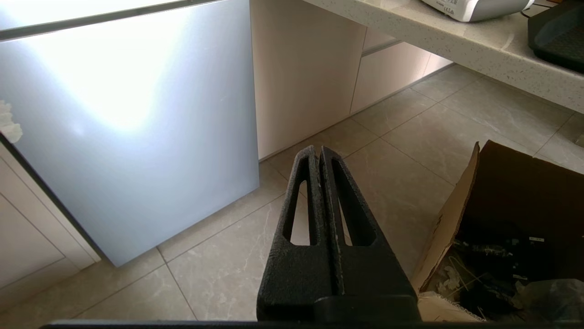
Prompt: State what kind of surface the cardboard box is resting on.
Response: It is resting on a floor of greyish-beige tiles.

Prompt: How far off is the floor tiles at pixel (401, 183) from whoever took this picture?
Response: 135.8 centimetres

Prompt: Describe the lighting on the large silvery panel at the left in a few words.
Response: Bright, with a strong whitish glare

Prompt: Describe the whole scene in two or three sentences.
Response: A black gripper with its fingers close together points out over a tiled floor. On the left is a large silvery panel beside pale cabinets, and a light speckled counter at the upper right holds a white device and a dark tray-like object. Below the counter, an open cardboard box holds dark items and some clear plastic.

